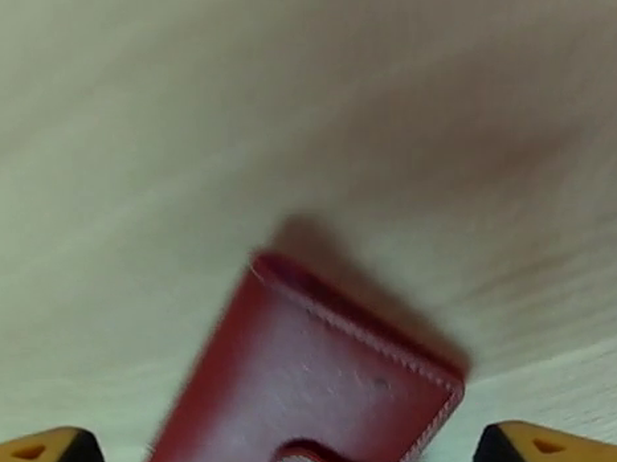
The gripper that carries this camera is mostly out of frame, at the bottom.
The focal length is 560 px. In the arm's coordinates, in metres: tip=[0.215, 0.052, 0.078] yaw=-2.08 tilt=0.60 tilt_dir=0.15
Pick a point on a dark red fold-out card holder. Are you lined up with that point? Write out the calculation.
Dark red fold-out card holder: pixel (305, 413)
Going straight down, the gripper lands at: (379, 362)
Error right in the image ≈ -0.020 m
Error up in the image ≈ -0.017 m
Image right, in the arm's axes = (cos(yaw), sin(yaw)) = (cos(-2.08), sin(-2.08)) = (-0.487, -0.873)
Image up, in the arm's axes = (-sin(yaw), cos(yaw)) = (0.873, -0.487)
Move = error right × image right + error up × image up = -0.020 × (-0.487, -0.873) + (-0.017) × (0.873, -0.487) = (-0.005, 0.026) m
Goal = tip + move = (0.215, 0.052) + (-0.005, 0.026) = (0.210, 0.078) m
Length of the move = √((-0.005)² + 0.026²) = 0.026 m
Lined up (within 0.02 m)? 0.026 ≥ 0.02, so no
